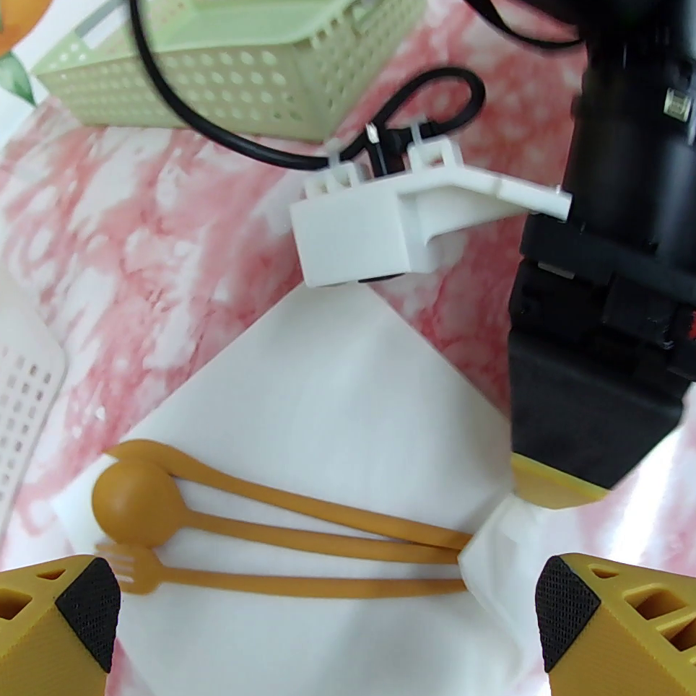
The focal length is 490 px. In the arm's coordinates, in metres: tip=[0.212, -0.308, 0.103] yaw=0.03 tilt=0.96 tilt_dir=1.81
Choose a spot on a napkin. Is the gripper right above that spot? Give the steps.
Napkin: pixel (322, 383)
Spot straight below the gripper: (370, 573)
Offset right in the picture ≈ -0.018 m
Offset up in the picture ≈ 0.083 m
Picture right, in the arm's axes = (cos(yaw), sin(yaw)) = (cos(0.03), sin(0.03)) = (1.000, 0.030)
Picture up, in the arm's axes = (-sin(yaw), cos(yaw)) = (-0.030, 1.000)
Move = offset right × picture right + offset up × picture up = -0.018 × (1.000, 0.030) + 0.083 × (-0.030, 1.000) = (-0.020, 0.082) m
New position = tip + move = (0.212, -0.308) + (-0.020, 0.082) = (0.192, -0.226) m
Distance to move = √((-0.020)² + 0.082²) = 0.084 m
Lined up (within 0.02 m)? 0.084 ≥ 0.02, so no
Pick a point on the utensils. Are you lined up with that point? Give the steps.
Utensils: pixel (134, 502)
Spot straight below the gripper: (370, 573)
Offset right in the picture ≈ -0.097 m
Offset up in the picture ≈ 0.028 m
Picture right, in the arm's axes = (cos(yaw), sin(yaw)) = (cos(0.03), sin(0.03)) = (1.000, 0.030)
Picture up, in the arm's axes = (-sin(yaw), cos(yaw)) = (-0.030, 1.000)
Move = offset right × picture right + offset up × picture up = -0.097 × (1.000, 0.030) + 0.028 × (-0.030, 1.000) = (-0.098, 0.025) m
New position = tip + move = (0.212, -0.308) + (-0.098, 0.025) = (0.114, -0.283) m
Distance to move = √((-0.098)² + 0.025²) = 0.101 m
Lined up (within 0.02 m)? 0.101 ≥ 0.02, so no
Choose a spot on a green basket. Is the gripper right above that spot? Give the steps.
Green basket: pixel (235, 73)
Spot straight below the gripper: (370, 573)
Offset right in the picture ≈ -0.050 m
Offset up in the picture ≈ 0.248 m
Picture right, in the arm's axes = (cos(yaw), sin(yaw)) = (cos(0.03), sin(0.03)) = (1.000, 0.030)
Picture up, in the arm's axes = (-sin(yaw), cos(yaw)) = (-0.030, 1.000)
Move = offset right × picture right + offset up × picture up = -0.050 × (1.000, 0.030) + 0.248 × (-0.030, 1.000) = (-0.057, 0.246) m
New position = tip + move = (0.212, -0.308) + (-0.057, 0.246) = (0.155, -0.062) m
Distance to move = √((-0.057)² + 0.246²) = 0.253 m
Lined up (within 0.02 m)? 0.253 ≥ 0.02, so no
